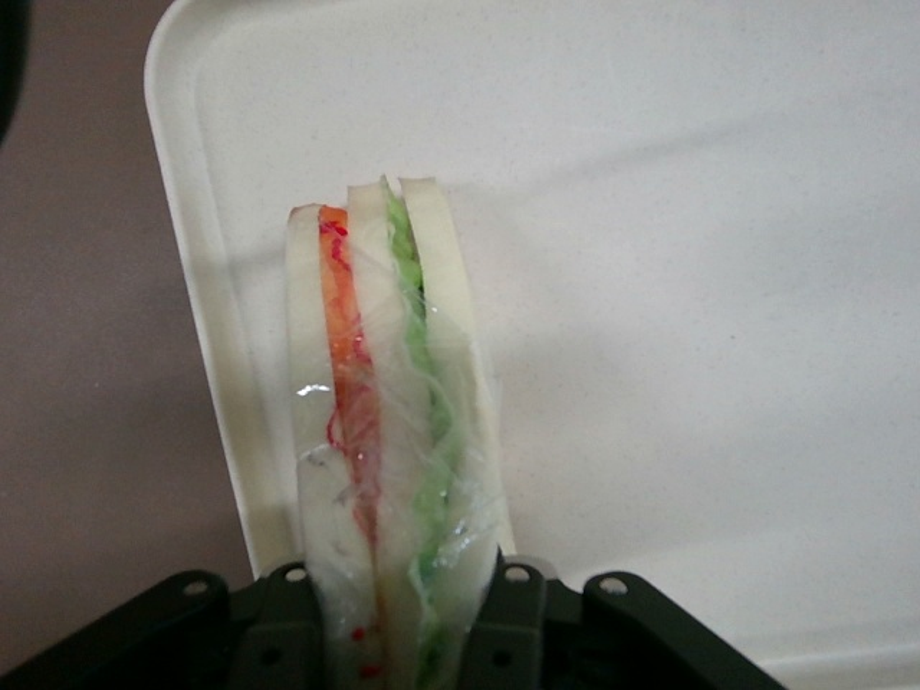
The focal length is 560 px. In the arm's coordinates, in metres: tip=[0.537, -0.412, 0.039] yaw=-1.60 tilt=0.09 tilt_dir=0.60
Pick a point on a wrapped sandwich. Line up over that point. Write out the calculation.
Wrapped sandwich: pixel (385, 431)
Where the gripper would land: (422, 531)
Gap right in the image ≈ -0.001 m
Gap up in the image ≈ 0.041 m
Image right, in the arm's axes = (cos(yaw), sin(yaw)) = (cos(-1.60), sin(-1.60)) = (-0.029, -1.000)
Image up, in the arm's axes = (-sin(yaw), cos(yaw)) = (1.000, -0.029)
Move = gap right × image right + gap up × image up = -0.001 × (-0.029, -1.000) + 0.041 × (1.000, -0.029) = (0.041, 0.000) m
Goal = tip + move = (0.537, -0.412) + (0.041, 0.000) = (0.578, -0.412) m
Length of the move = √(0.041² + 0.000²) = 0.041 m
Already lined up (within 0.02 m)? 0.041 ≥ 0.02, so no
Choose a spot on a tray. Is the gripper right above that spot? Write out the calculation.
Tray: pixel (690, 288)
Where the gripper would land: (422, 531)
Gap right in the image ≈ 0.088 m
Gap up in the image ≈ 0.071 m
Image right, in the arm's axes = (cos(yaw), sin(yaw)) = (cos(-1.60), sin(-1.60)) = (-0.029, -1.000)
Image up, in the arm's axes = (-sin(yaw), cos(yaw)) = (1.000, -0.029)
Move = gap right × image right + gap up × image up = 0.088 × (-0.029, -1.000) + 0.071 × (1.000, -0.029) = (0.068, -0.090) m
Goal = tip + move = (0.537, -0.412) + (0.068, -0.090) = (0.605, -0.502) m
Length of the move = √(0.068² + (-0.090)²) = 0.113 m
Lined up (within 0.02 m)? 0.113 ≥ 0.02, so no
